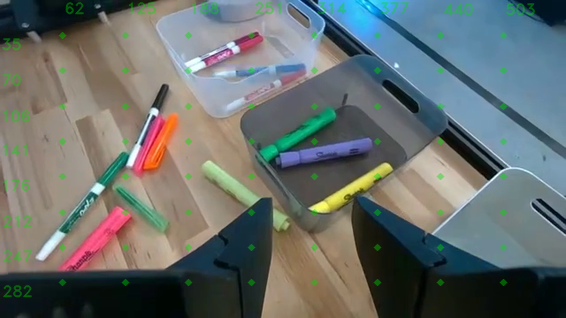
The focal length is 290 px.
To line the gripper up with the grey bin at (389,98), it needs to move 12cm right.
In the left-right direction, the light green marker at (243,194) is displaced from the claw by 6cm left.
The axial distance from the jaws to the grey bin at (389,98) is 28cm.
